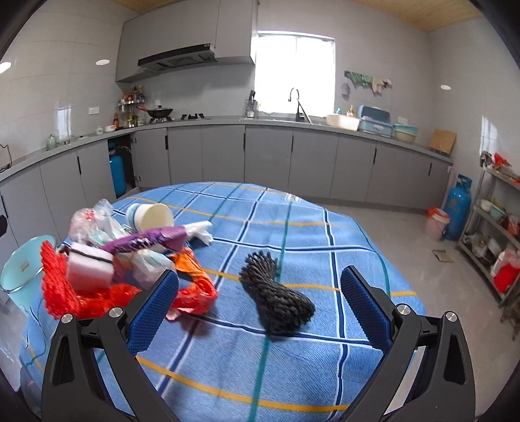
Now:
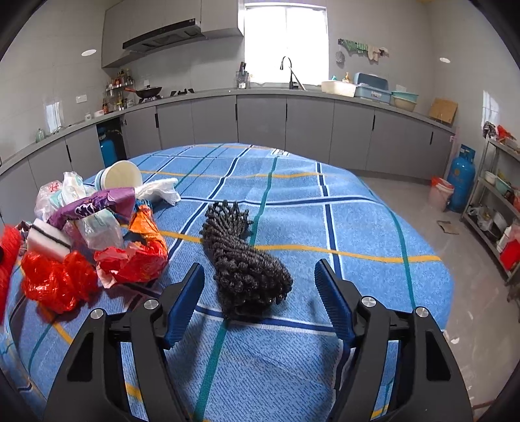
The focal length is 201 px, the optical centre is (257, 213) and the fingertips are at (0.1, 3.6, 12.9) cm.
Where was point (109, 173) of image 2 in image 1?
[148, 213]
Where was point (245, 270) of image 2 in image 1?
[291, 304]
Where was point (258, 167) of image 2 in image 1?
[275, 213]
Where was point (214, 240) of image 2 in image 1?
[258, 282]
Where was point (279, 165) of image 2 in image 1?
[293, 213]
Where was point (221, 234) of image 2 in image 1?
[262, 278]
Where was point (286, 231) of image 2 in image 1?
[302, 273]
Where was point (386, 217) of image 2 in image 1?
[376, 263]
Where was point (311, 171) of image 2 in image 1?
[320, 220]
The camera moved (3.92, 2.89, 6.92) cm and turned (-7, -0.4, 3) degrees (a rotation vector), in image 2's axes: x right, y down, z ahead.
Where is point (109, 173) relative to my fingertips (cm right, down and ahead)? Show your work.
In image 1: (148, 213)
Lens distortion: too large to triangulate
Depth by eye ≈ 23.1 cm
Right of the camera ≈ -21.6 cm
Down from the camera ≈ -5.8 cm
Offset = (right, down, depth) - fingertips = (-21.6, -5.8, 23.1) - (0.1, 3.6, 12.9) = (-21.7, -9.4, 10.2) cm
Between the fingers? no
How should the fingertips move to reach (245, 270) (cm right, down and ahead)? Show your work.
In image 1: (291, 304)
Lens distortion: too large to triangulate
Depth by eye ≈ 11.4 cm
Right of the camera ≈ -0.7 cm
Down from the camera ≈ 3.4 cm
Offset = (right, down, depth) - fingertips = (-0.7, 3.4, 11.4) - (0.1, 3.6, 12.9) = (-0.8, -0.2, -1.5) cm
Between the fingers? yes
